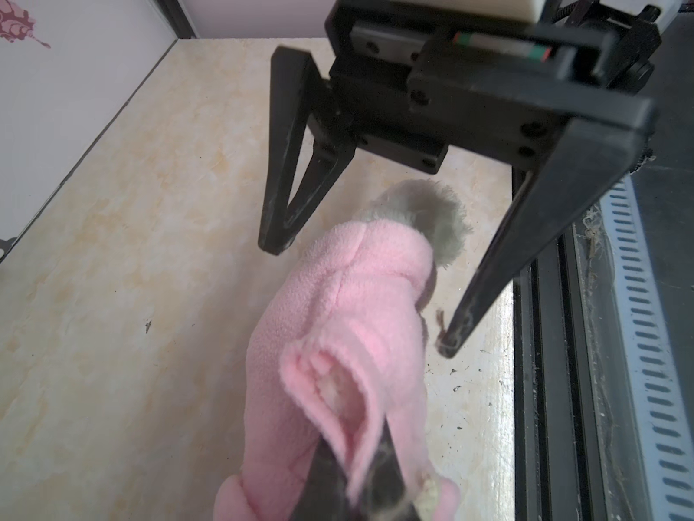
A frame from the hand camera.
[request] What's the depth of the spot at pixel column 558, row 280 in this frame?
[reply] 31.2 centimetres.
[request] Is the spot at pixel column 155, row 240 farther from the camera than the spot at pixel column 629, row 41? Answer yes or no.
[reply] Yes.
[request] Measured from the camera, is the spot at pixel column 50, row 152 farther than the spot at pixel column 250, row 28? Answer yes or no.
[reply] No.
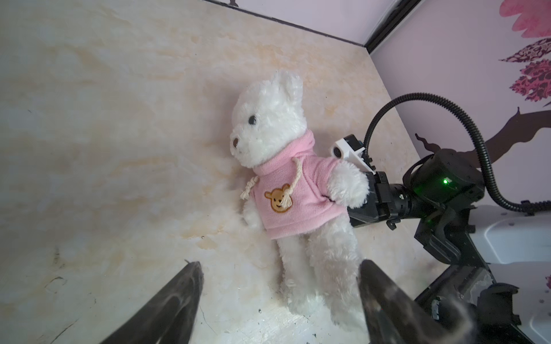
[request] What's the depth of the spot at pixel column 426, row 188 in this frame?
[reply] 27.8 centimetres.
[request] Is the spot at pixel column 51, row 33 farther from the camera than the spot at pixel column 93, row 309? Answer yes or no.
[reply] Yes.
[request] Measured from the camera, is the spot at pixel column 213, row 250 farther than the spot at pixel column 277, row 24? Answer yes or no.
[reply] No.
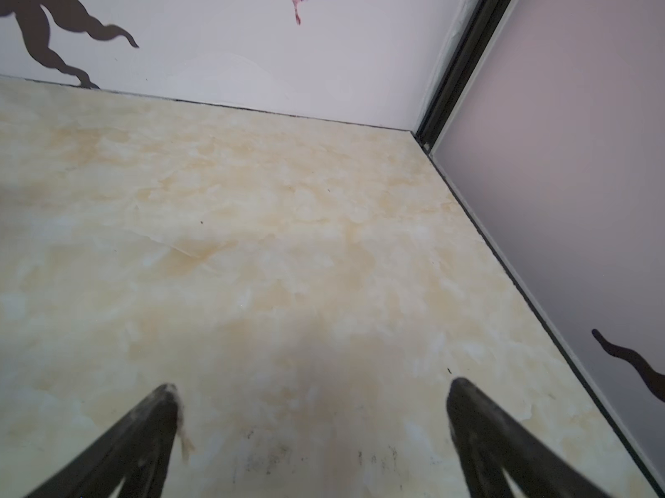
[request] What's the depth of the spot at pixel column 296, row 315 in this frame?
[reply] 22.5 centimetres.
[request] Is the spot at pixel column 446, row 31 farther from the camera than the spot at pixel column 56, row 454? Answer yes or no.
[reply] Yes.
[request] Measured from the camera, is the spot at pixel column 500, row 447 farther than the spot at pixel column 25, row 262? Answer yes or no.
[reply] No.
